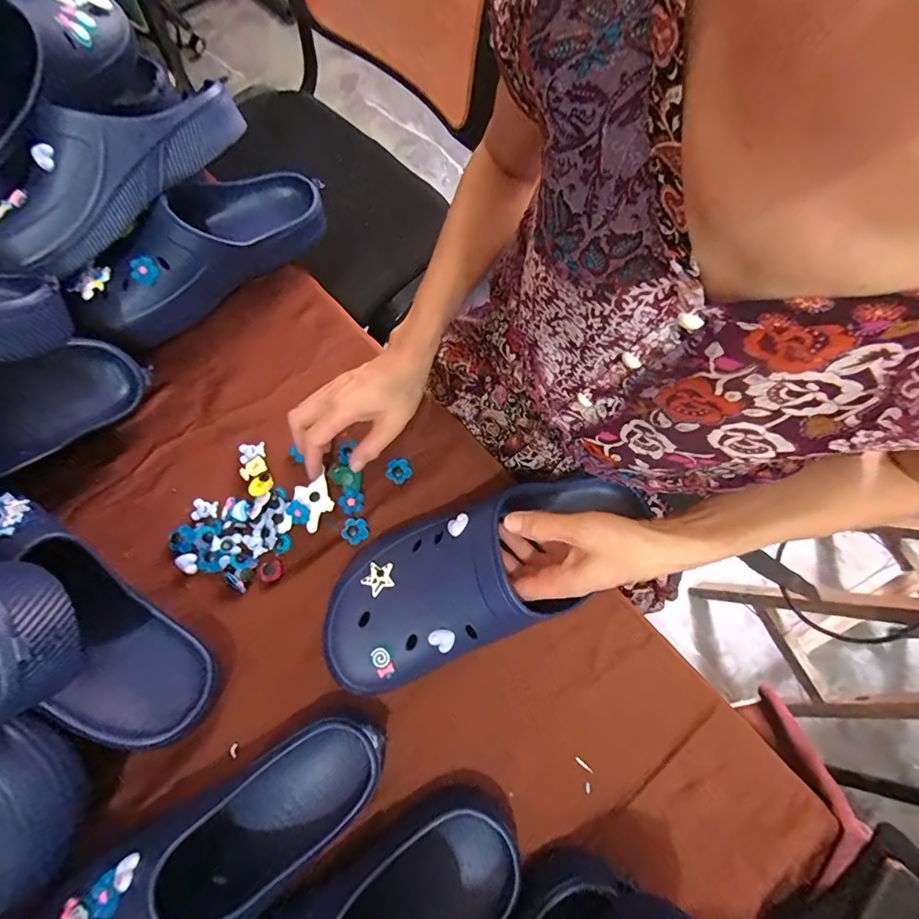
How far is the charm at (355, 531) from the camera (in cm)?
43.0
